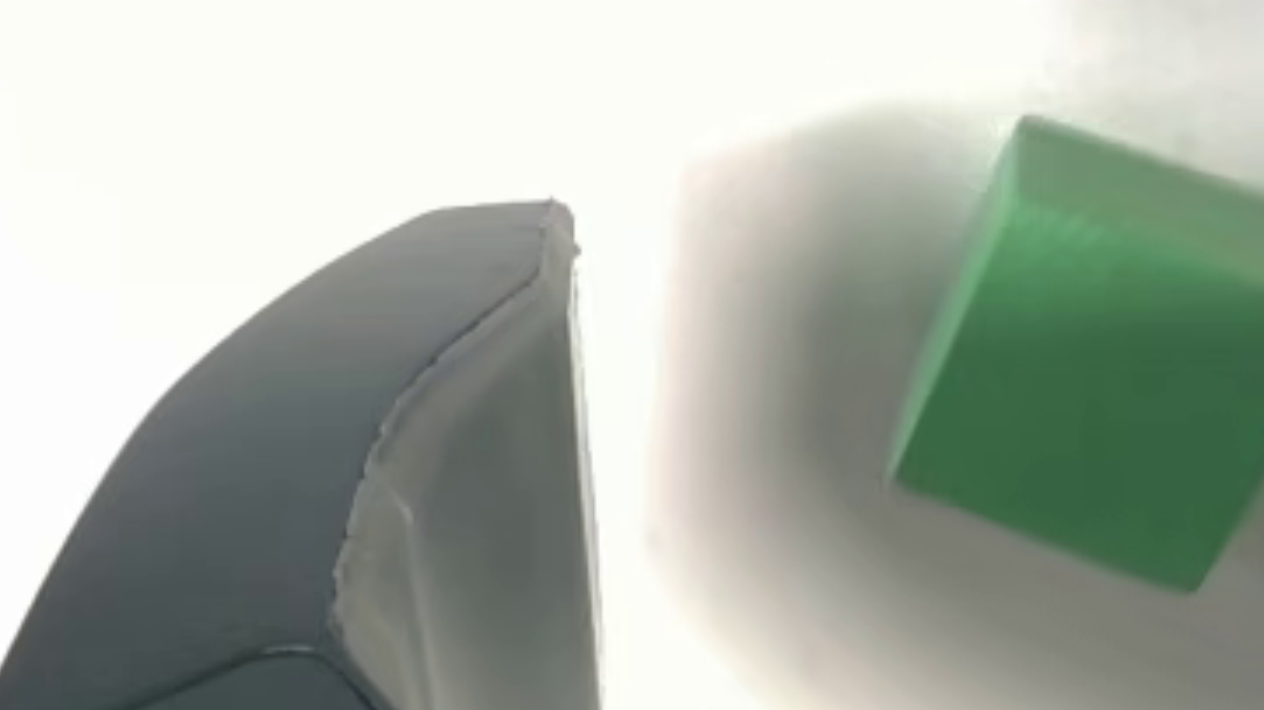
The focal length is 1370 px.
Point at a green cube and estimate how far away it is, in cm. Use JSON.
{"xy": [1146, 320], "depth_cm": 15.4}
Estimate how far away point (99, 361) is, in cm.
25.8
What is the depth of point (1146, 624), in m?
0.209
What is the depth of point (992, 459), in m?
0.166
